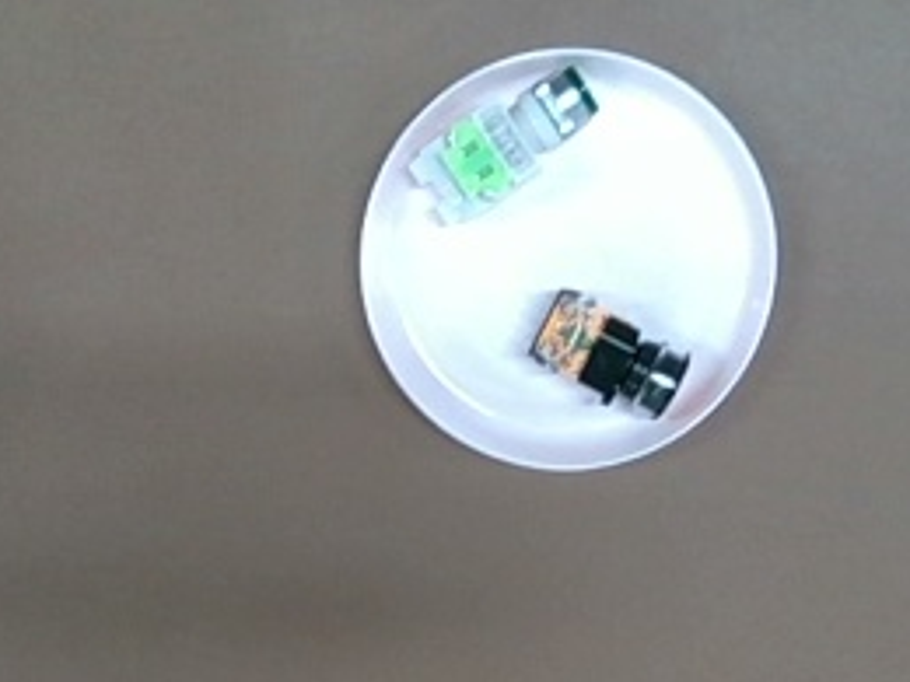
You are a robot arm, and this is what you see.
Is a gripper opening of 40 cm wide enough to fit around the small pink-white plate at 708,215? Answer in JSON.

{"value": true}

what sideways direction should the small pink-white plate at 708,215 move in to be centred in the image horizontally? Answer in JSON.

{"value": "left"}

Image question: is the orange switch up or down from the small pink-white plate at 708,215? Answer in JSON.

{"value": "down"}

